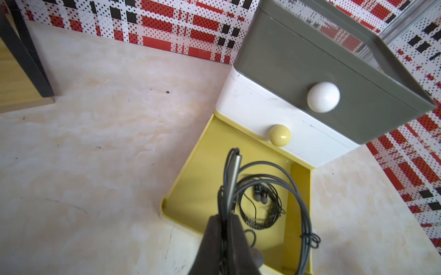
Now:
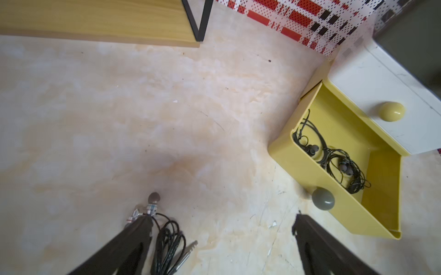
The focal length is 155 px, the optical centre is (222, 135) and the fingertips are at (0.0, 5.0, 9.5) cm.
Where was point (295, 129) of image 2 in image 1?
[167, 194]
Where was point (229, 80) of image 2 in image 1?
[104, 135]
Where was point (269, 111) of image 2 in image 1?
[165, 158]
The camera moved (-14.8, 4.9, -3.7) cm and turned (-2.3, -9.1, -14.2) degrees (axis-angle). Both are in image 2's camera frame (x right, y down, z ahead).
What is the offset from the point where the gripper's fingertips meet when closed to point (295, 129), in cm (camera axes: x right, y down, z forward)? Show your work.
Match in image 1: (167, 194)
Lens distortion: small
With the camera's turn undone = (167, 194) rotated by (2.3, 9.1, 14.2) degrees = (183, 173)
Disparity in x = 183 - 295 = -112 px
Pixels from centre = 183 - 222 = -39 px
Depth = (focal length * move right - pixels from centre * move ahead) / disparity = (155 * (-14.8) - (-39) * (-3.7)) / (-112) = (-2294 - 144.3) / (-112) = -2438.3 / (-112) = 21.8 cm
Right of the camera = (x - centre x) * depth / focal length = (295 - 222) * 21.8 / 155 = 10.3 cm
Down from the camera = (y - centre y) * depth / focal length = (129 - 135) * 21.8 / 155 = -0.8 cm
Offset = (right, down, depth) - fingertips = (10.3, -0.8, 21.8) - (0.0, 5.0, 9.5) = (10.3, -5.8, 12.3) cm
Between the fingers? no
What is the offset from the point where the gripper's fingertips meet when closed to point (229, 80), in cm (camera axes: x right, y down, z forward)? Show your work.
Match in image 1: (104, 135)
Lens distortion: small
With the camera's turn undone = (104, 135) rotated by (2.3, 9.1, 14.2) degrees = (142, 106)
Disparity in x = 142 - 229 = -87 px
Pixels from centre = 142 - 222 = -80 px
Depth = (focal length * move right - pixels from centre * move ahead) / disparity = (155 * (-14.8) - (-80) * (-3.7)) / (-87) = (-2294 - 296) / (-87) = -2590 / (-87) = 29.8 cm
Right of the camera ~ 1.4 cm
Down from the camera ~ -10.0 cm
Offset = (right, down, depth) - fingertips = (1.4, -10.0, 29.8) - (0.0, 5.0, 9.5) = (1.4, -15.0, 20.3) cm
Between the fingers? no
